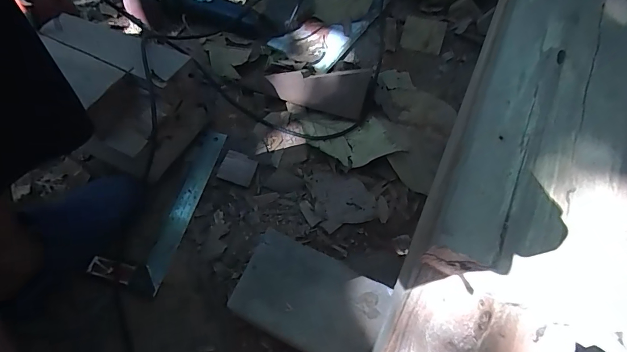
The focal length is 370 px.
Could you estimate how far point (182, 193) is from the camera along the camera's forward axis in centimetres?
62.0

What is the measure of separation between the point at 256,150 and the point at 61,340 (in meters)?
0.402

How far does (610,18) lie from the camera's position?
48.2 centimetres

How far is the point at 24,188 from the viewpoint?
0.598 meters

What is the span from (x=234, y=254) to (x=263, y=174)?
15.4 centimetres

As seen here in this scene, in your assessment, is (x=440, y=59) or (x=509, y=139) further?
(x=440, y=59)

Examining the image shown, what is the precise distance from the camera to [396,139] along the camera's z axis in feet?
2.131

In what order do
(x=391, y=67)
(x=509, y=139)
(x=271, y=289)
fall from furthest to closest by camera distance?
(x=391, y=67) → (x=271, y=289) → (x=509, y=139)

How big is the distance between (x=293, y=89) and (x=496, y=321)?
0.499 m

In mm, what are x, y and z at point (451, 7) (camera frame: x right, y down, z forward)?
(325, -397, 863)

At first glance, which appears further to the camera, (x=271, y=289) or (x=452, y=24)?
(x=452, y=24)

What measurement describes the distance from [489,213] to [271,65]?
53.4 centimetres

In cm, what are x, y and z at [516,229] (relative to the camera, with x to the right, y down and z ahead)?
(18.7, 4.9, 33.7)

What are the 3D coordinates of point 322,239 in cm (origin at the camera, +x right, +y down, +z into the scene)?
(1.5, 10.2, 58.5)

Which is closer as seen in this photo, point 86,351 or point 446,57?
point 86,351

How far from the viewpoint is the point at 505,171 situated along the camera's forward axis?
366 mm

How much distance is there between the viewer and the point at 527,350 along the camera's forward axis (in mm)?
357

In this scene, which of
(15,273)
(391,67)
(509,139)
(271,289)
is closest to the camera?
(509,139)

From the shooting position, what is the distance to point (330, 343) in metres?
0.406

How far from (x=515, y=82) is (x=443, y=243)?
22.2 cm

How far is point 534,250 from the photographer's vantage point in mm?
327

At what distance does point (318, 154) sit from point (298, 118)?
0.309 feet

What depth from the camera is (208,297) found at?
1.761 ft
